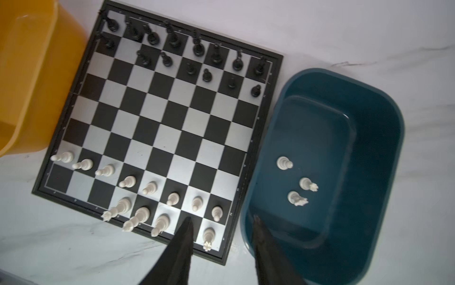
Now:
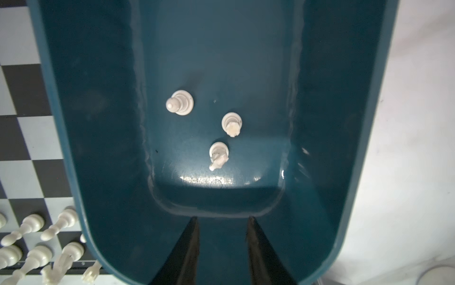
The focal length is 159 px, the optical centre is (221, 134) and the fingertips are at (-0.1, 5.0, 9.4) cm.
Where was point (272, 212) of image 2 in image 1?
[316, 249]
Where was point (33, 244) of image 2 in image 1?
[160, 213]
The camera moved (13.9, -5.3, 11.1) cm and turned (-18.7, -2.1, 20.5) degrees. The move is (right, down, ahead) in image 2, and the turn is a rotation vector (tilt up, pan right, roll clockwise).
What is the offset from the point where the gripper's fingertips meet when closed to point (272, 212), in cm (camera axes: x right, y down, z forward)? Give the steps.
Match in image 1: (316, 249)
Lens distortion: small
With the camera's turn undone = (316, 249) rotated by (18.7, 2.1, -20.5) degrees = (334, 151)
Disparity in x = 334 - 272 = 62 px
Pixels from centre = 334 - 221 = 113 px
Depth = (focal length × move right - pixels from centre × move ahead) / disparity = (159 × 13.9 - 113 × 11.1) / 62 = (2210.1 - 1254.3) / 62 = 955.8 / 62 = 15.4 cm
Right of the camera ≈ 4.9 cm
Down from the camera ≈ 7.1 cm
Offset = (right, down, depth) - fingertips = (4.9, 7.1, 15.4) - (-0.1, 5.0, 9.4) = (5.0, 2.1, 6.0) cm
Would the fingertips close on that exact spot? no
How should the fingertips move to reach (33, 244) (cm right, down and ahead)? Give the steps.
Match in image 1: (160, 213)
Lens distortion: small
With the camera's turn undone = (160, 213) rotated by (18.7, 2.1, -20.5) degrees = (192, 169)
Disparity in x = 192 - 33 = 159 px
Pixels from centre = 192 - 221 = -29 px
Depth = (focal length × move right - pixels from centre × move ahead) / disparity = (159 × 13.9 - (-29) × 11.1) / 159 = (2210.1 - (-321.9)) / 159 = 2532 / 159 = 15.9 cm
Right of the camera ≈ -18.8 cm
Down from the camera ≈ 10.3 cm
Offset = (right, down, depth) - fingertips = (-18.8, 10.3, 15.9) - (-0.1, 5.0, 9.4) = (-18.7, 5.3, 6.5) cm
Would the fingertips close on that exact spot? no
